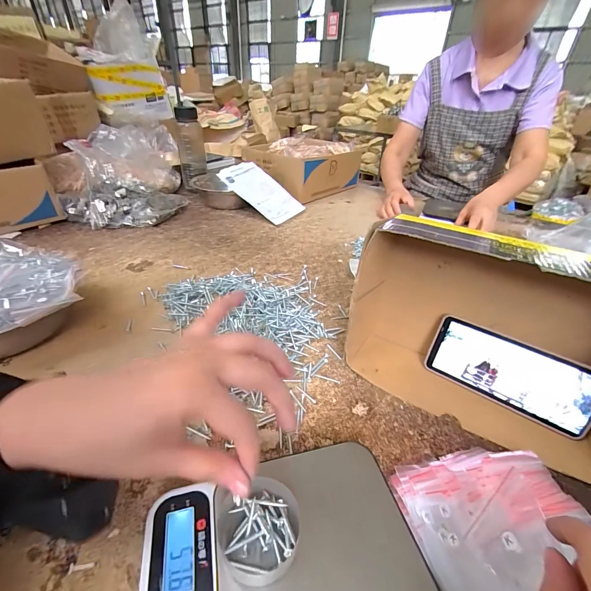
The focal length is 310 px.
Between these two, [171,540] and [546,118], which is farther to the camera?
[546,118]

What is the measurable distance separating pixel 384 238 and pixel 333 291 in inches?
7.72

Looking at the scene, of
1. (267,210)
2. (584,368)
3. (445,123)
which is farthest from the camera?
(445,123)

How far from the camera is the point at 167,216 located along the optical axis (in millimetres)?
804

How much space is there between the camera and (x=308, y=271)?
60.9 cm

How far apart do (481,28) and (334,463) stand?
3.620 ft

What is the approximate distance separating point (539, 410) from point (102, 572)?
1.424ft

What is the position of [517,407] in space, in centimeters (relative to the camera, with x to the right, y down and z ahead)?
(25.2, 12.7, 34.8)

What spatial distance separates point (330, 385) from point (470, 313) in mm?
195

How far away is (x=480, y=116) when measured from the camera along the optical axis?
909 mm

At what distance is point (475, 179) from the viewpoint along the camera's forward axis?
1.018 metres

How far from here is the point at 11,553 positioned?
234 millimetres

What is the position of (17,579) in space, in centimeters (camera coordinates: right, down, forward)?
(-20.3, 20.7, 22.3)

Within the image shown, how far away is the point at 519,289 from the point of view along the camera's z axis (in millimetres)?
343

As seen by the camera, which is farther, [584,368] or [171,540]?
[584,368]

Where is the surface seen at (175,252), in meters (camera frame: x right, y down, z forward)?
(-0.258, -0.092, 0.660)

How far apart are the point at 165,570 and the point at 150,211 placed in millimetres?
730

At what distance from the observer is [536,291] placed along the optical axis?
1.097 feet

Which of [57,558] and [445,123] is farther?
[445,123]

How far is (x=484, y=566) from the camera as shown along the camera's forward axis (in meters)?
0.223

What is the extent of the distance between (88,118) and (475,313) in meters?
1.415

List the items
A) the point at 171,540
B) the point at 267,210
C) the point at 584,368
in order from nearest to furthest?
the point at 171,540, the point at 584,368, the point at 267,210

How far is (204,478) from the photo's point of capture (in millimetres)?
176
